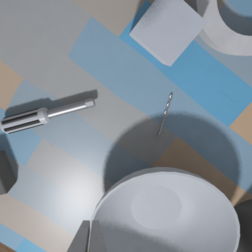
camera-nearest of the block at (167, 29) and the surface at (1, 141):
the block at (167, 29)
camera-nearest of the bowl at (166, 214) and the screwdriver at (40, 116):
the screwdriver
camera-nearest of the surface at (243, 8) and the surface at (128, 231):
the surface at (243, 8)
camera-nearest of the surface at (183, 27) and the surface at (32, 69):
the surface at (183, 27)
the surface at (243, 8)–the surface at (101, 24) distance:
14.9 centimeters
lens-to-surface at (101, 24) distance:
26.4 centimeters
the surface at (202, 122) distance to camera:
29.8 centimeters
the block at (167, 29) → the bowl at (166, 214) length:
23.1 centimeters
